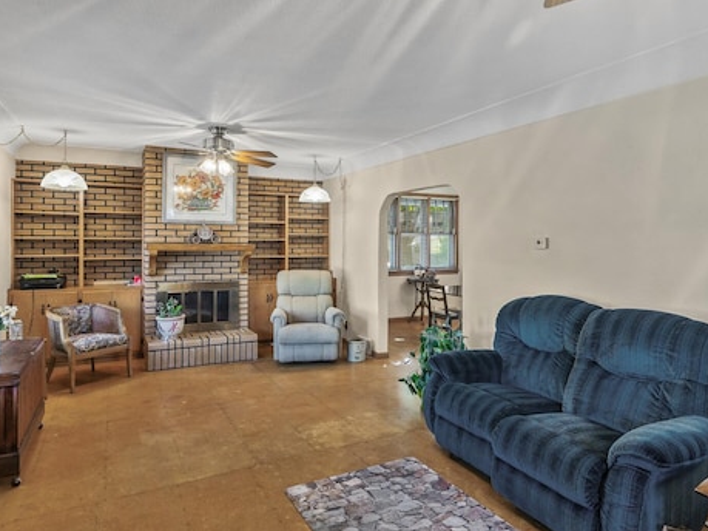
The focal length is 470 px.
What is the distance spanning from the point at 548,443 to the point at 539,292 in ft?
4.88

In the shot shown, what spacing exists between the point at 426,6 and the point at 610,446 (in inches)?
87.8

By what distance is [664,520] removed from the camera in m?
2.05

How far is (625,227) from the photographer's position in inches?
117

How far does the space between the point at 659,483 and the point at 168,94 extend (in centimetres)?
358

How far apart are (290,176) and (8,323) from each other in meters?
4.16

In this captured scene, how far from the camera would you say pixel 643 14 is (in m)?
2.17

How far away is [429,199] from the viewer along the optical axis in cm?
829

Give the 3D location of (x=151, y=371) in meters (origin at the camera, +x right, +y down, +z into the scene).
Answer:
(-2.18, 1.13, 5.00)

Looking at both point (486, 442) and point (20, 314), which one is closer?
point (486, 442)

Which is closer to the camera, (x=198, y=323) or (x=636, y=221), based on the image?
(x=636, y=221)

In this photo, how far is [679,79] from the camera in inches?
103

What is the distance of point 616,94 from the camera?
2.95 m

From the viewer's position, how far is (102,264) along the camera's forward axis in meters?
5.68

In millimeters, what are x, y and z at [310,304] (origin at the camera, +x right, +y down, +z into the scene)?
(-550, 485, 5869)

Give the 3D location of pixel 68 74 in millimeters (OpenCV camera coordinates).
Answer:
(-1818, -1214, 2852)

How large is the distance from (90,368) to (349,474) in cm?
359

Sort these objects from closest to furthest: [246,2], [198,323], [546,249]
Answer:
1. [246,2]
2. [546,249]
3. [198,323]

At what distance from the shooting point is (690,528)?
2.17m

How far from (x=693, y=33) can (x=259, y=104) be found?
8.83 feet

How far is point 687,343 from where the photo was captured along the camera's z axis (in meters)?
2.38

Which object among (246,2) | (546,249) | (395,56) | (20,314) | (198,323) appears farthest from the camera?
(198,323)

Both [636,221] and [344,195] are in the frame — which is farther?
[344,195]
